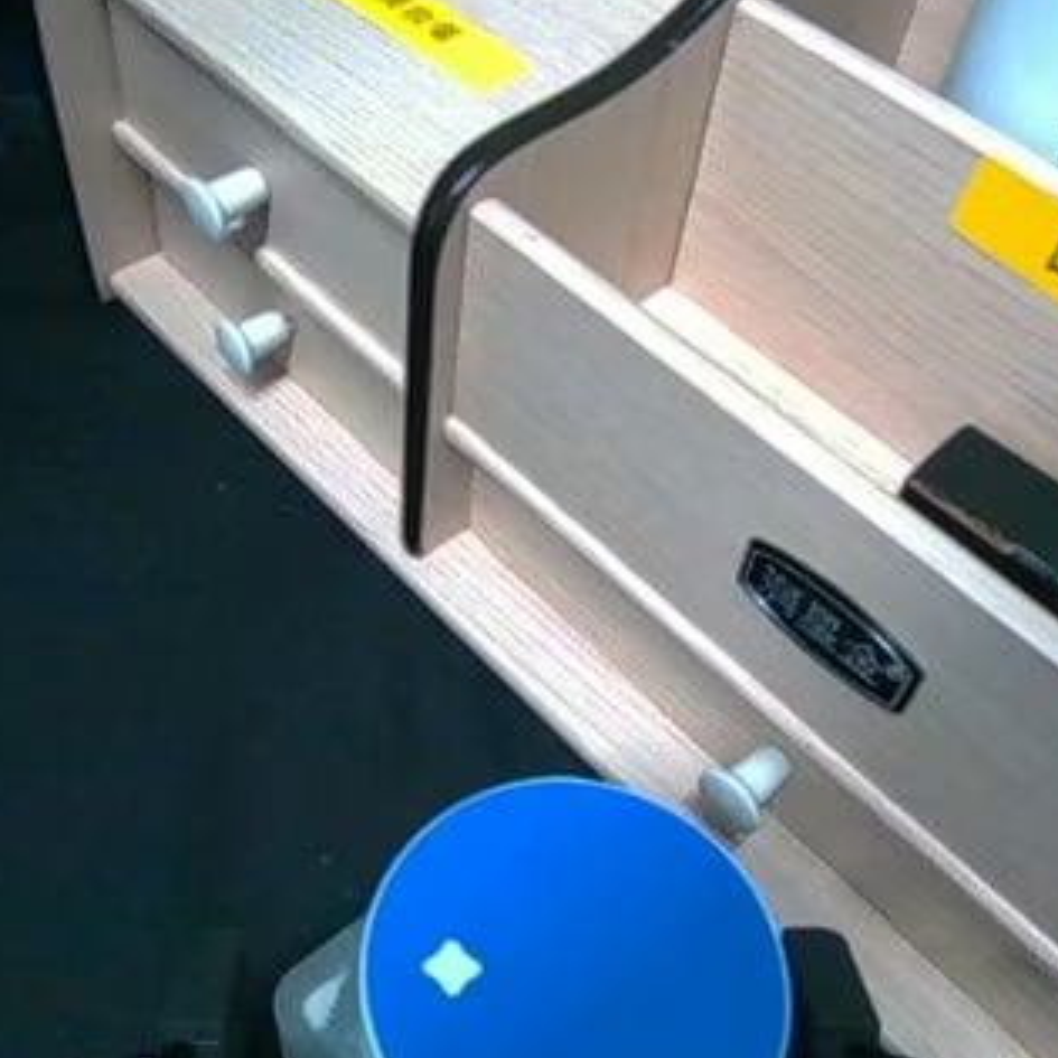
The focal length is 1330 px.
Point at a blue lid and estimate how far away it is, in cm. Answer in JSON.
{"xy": [576, 968], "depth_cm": 16.4}
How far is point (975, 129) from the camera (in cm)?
19.3
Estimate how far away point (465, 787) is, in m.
0.240
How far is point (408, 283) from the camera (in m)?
0.225
